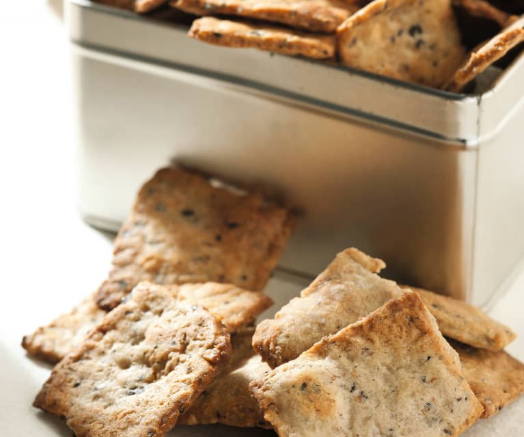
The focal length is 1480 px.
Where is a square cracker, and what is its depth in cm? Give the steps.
Pixel: (91, 315)
Edges: (22, 342), (266, 295)
Apparent size = √((266 - 22)² + (342 - 295)²) = 248 px
Actual size ≈ 6.2 cm
Depth = focal length × actual size / apparent size = 1480 × 6.2 / 248 = 37.0 cm
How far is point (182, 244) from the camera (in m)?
0.386
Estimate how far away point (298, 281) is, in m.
0.408
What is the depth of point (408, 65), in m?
0.373
